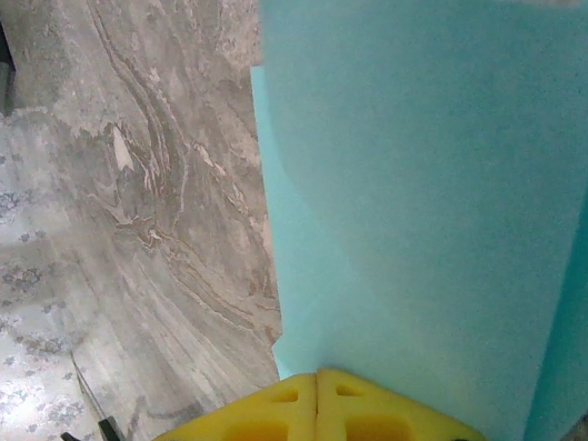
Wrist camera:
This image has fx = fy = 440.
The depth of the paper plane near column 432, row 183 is 60mm.
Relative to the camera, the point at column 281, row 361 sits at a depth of 109mm.
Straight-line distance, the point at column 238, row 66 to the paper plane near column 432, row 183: 53mm.
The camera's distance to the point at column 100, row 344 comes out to 383mm.
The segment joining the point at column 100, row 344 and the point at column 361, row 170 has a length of 380mm.
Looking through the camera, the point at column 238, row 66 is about 92mm away.
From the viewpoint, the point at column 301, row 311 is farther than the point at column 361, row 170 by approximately 26mm.
